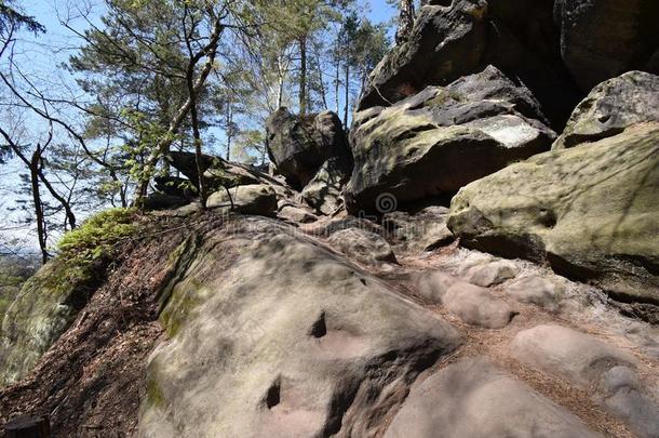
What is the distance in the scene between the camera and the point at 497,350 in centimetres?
288

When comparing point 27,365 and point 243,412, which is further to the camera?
point 27,365

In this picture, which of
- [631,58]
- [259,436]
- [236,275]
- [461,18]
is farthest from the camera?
[461,18]

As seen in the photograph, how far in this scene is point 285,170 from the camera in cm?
1516

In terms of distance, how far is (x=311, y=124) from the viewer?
14.8 meters

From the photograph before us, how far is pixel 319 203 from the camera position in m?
12.5

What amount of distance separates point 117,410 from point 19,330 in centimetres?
338

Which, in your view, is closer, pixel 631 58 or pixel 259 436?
pixel 259 436

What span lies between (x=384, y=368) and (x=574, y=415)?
1.20 metres

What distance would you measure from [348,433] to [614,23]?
27.7 ft

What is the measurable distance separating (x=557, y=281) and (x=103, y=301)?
577 centimetres

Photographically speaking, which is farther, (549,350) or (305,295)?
(305,295)

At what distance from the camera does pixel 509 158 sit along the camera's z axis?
6535 millimetres

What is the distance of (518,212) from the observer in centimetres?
461

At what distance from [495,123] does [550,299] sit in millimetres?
4459

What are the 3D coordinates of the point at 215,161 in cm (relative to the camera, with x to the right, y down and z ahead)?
(-214, -108, 665)

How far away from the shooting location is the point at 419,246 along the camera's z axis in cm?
627

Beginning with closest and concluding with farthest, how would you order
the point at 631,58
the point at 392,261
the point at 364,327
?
the point at 364,327
the point at 392,261
the point at 631,58

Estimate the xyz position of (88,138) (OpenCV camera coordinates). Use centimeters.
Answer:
(-1051, -348, 1541)

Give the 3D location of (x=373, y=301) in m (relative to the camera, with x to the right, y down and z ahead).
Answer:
(0.40, 0.74, 3.21)

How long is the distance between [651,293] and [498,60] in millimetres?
7960

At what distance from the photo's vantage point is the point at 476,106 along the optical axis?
764cm

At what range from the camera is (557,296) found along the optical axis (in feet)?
12.1
